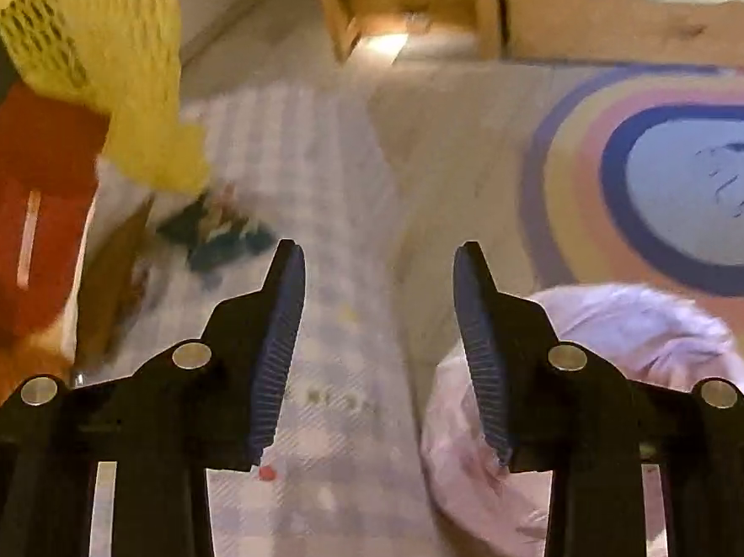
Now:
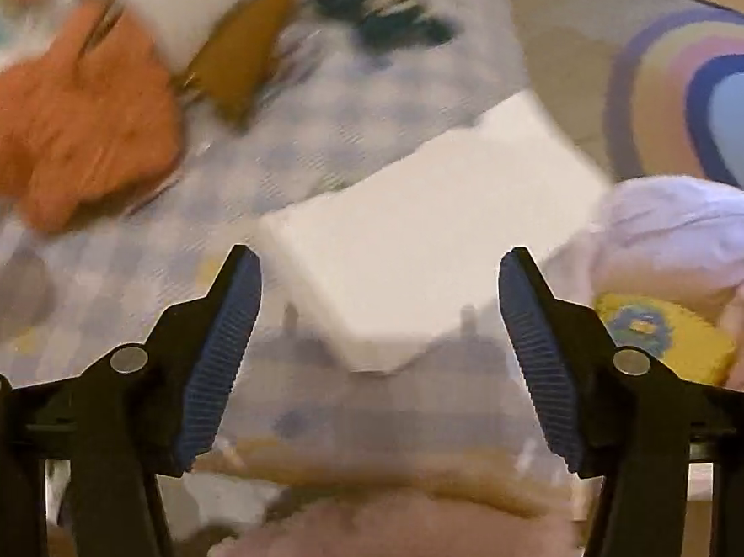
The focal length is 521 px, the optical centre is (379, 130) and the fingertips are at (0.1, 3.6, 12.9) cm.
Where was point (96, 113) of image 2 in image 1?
[2, 363]
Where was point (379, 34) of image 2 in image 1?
[209, 255]
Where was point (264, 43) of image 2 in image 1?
[121, 276]
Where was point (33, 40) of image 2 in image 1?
out of view
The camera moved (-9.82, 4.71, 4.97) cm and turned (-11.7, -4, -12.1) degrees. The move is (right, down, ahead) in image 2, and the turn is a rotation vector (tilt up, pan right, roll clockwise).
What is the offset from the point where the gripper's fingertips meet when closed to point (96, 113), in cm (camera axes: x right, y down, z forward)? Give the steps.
In image 1: (2, 363)
Lens distortion: too large to triangulate
Depth by eye ≈ 19.9 cm
Right of the camera ≈ -12.1 cm
Down from the camera ≈ -0.7 cm
Offset = (right, down, depth) − fingertips = (-12.1, -0.7, 19.9) − (0.1, 3.6, 12.9) = (-12.2, -4.3, 7.0) cm
Would the fingertips close on that exact spot? no
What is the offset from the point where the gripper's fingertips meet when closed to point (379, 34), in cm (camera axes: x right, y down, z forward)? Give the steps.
In image 1: (209, 255)
Lens distortion: too large to triangulate
Depth by eye ≈ 29.4 cm
Right of the camera = (x − centre x) × depth / focal length = (379 − 379) × 29.4 / 521 = 0.0 cm
Down from the camera = (y − centre y) × depth / focal length = (34 − 130) × 29.4 / 521 = -5.4 cm
Offset = (right, down, depth) − fingertips = (0.0, -5.4, 29.4) − (0.1, 3.6, 12.9) = (-0.1, -9.0, 16.5) cm
Would the fingertips close on that exact spot? no
